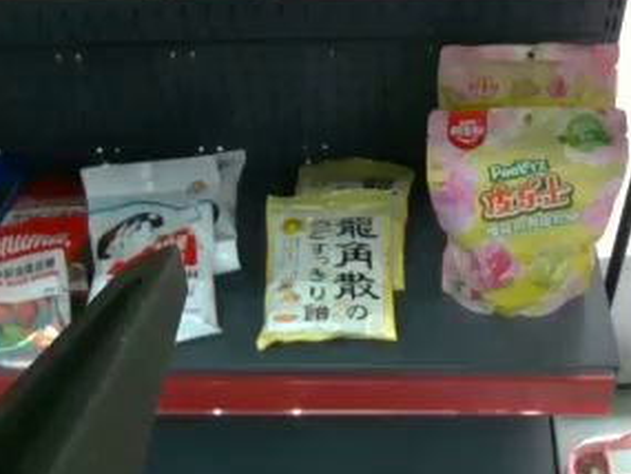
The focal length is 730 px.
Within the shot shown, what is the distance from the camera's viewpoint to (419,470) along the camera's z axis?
3.316 feet

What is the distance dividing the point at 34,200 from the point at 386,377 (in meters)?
0.470

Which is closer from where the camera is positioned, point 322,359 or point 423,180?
point 322,359

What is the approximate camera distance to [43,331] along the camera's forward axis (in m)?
0.728

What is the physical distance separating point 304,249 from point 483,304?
19.0 centimetres

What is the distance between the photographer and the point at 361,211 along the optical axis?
0.781 metres

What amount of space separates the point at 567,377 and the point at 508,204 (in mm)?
170

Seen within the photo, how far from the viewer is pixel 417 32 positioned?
748 millimetres

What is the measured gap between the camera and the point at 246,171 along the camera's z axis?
88.7 centimetres

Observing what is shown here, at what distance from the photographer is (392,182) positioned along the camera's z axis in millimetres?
822

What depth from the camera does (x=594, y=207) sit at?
62.2cm

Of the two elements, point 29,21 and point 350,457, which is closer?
point 29,21

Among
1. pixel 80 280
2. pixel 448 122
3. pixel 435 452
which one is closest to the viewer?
pixel 448 122

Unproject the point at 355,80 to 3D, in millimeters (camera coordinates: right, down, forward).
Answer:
(45, -166, 797)

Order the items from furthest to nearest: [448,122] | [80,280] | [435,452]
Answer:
1. [435,452]
2. [80,280]
3. [448,122]

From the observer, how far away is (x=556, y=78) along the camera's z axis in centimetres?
68.2

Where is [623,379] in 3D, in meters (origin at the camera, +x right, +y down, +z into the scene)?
(0.538, 0.249, 1.207)

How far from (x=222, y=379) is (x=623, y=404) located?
0.806 m

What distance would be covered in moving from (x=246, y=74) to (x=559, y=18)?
0.328 m

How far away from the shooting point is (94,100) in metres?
0.854

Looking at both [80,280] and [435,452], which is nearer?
[80,280]

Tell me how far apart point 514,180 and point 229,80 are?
1.142ft

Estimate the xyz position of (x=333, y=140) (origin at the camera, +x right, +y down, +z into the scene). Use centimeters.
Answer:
(2.3, -10.9, 85.4)
